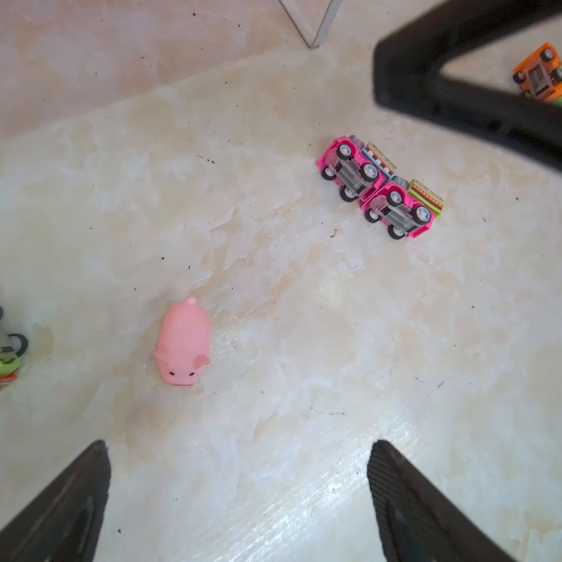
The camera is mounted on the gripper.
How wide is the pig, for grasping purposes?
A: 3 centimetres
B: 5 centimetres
A
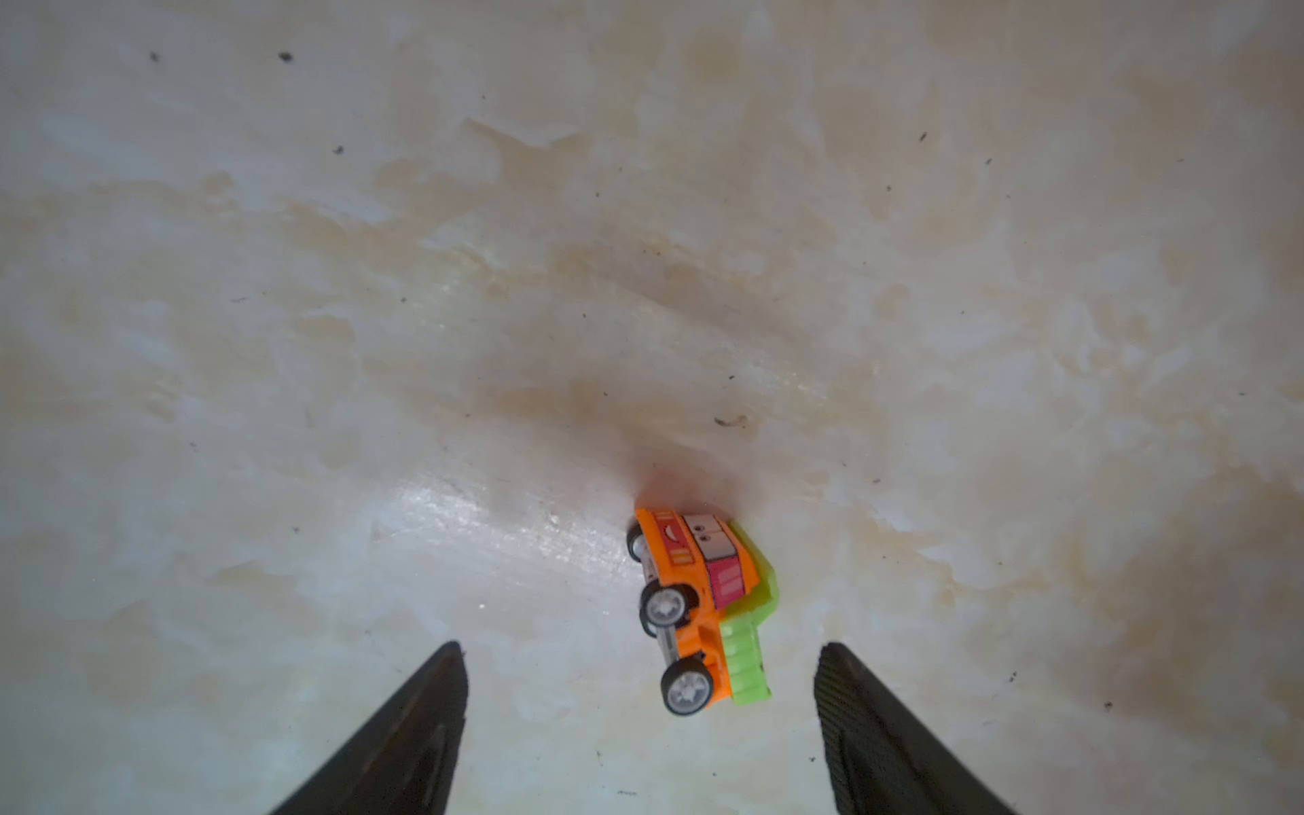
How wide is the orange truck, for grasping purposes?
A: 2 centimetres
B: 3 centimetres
B
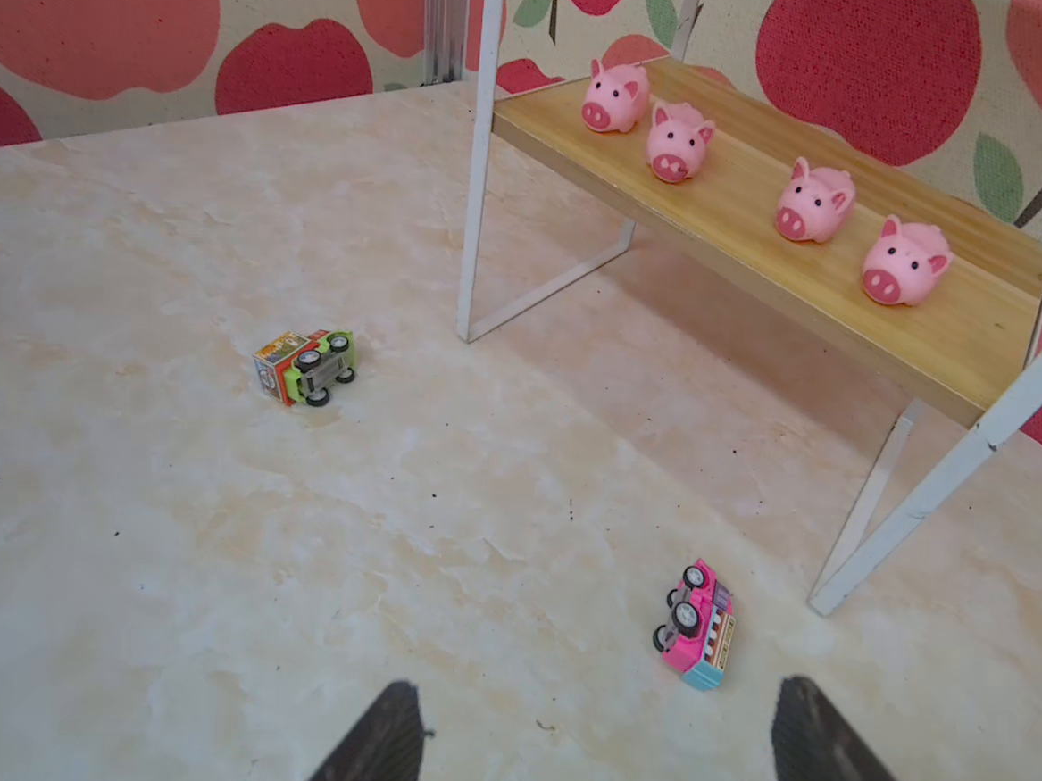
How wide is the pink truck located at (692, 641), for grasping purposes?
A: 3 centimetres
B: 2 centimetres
A
